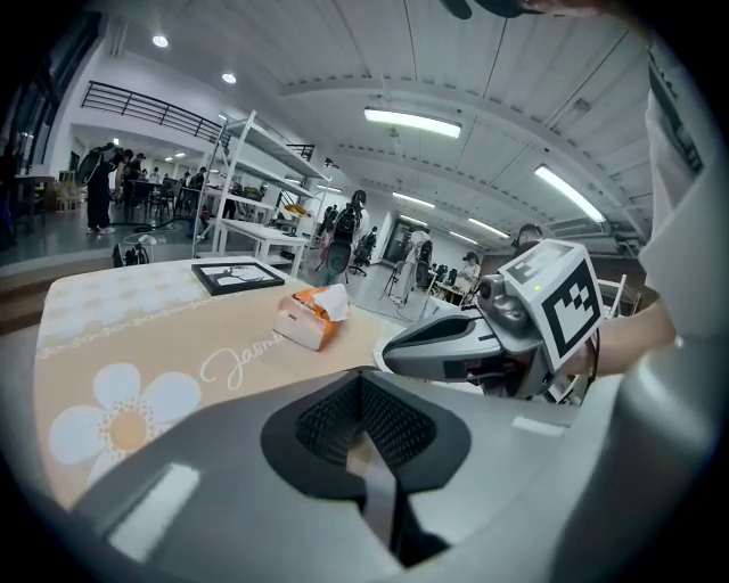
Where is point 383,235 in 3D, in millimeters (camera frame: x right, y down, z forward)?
(720, -1499, 4799)

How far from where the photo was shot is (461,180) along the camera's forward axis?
277.3 cm

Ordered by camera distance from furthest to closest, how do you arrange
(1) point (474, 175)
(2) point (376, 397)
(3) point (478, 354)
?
(1) point (474, 175)
(3) point (478, 354)
(2) point (376, 397)

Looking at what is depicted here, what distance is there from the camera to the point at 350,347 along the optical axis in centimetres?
30.4

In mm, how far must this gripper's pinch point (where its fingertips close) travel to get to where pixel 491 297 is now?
121

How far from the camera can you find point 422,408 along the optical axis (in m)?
0.062

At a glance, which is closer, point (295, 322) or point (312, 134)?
point (295, 322)

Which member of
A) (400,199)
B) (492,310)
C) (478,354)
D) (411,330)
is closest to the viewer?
(478,354)

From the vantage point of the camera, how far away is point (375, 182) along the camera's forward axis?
14.827 feet

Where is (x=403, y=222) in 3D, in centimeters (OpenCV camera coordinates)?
(132.9, -188.6, 474.7)

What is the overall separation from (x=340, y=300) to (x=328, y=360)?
0.114 metres

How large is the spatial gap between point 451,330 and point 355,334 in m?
0.223

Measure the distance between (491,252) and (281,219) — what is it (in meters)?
5.630

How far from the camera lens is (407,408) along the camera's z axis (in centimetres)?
6.6

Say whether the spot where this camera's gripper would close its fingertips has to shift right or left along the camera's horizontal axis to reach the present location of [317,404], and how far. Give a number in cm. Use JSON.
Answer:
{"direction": "left", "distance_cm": 2.6}

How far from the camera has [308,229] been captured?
3.288 metres

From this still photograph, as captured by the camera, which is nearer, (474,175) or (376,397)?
(376,397)

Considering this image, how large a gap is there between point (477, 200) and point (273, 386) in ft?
15.582

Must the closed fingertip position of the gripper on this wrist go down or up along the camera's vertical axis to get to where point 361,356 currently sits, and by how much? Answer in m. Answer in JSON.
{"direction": "down", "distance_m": 0.071}

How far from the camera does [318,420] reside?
66 millimetres

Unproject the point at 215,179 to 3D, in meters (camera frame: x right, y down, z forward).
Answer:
(-1.790, -1.356, 1.564)

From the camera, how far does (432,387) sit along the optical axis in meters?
0.076

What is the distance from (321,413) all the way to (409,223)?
524.7 centimetres

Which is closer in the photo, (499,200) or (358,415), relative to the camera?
(358,415)

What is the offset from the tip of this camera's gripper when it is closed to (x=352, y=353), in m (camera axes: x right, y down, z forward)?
(-0.018, 0.065, 0.180)

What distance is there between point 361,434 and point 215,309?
11.97 inches

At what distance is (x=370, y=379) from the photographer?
0.302ft
